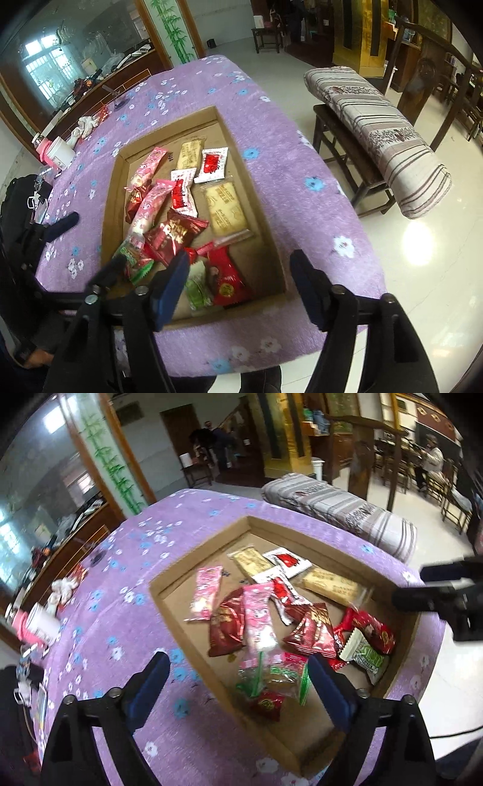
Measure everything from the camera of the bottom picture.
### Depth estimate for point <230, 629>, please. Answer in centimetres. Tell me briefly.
Roughly 18.7 cm from the viewpoint.

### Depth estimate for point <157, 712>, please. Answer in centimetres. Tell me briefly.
Roughly 17.9 cm from the viewpoint.

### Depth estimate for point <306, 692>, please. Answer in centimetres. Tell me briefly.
Roughly 13.7 cm from the viewpoint.

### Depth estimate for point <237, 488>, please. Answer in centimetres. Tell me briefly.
Roughly 232.6 cm from the viewpoint.

